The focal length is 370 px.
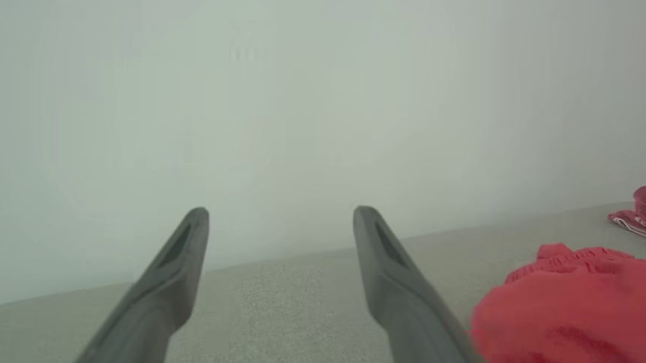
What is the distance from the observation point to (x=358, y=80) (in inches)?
22.46

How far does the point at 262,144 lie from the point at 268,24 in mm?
165

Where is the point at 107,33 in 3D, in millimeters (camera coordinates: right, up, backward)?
(-277, 193, -451)

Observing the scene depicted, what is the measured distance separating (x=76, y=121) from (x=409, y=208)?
54.0 centimetres

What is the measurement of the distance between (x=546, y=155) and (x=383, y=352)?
582 millimetres

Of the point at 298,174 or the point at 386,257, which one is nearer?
the point at 386,257

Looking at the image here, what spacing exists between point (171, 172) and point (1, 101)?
0.236m

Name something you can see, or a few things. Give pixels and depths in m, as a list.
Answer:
- garment (597,342): 0.212 m

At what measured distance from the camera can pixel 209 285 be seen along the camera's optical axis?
0.388m

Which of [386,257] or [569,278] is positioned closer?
[386,257]

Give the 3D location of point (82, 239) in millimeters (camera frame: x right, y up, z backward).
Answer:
(-359, -86, -500)

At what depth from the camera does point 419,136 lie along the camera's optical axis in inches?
24.69

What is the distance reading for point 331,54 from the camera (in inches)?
21.60

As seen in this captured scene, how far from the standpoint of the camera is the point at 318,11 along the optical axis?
0.528 metres

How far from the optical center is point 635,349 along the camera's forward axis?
202 millimetres

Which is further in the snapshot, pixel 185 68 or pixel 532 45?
pixel 532 45

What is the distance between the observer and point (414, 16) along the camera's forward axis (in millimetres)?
573

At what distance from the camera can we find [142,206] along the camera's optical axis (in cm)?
51.6
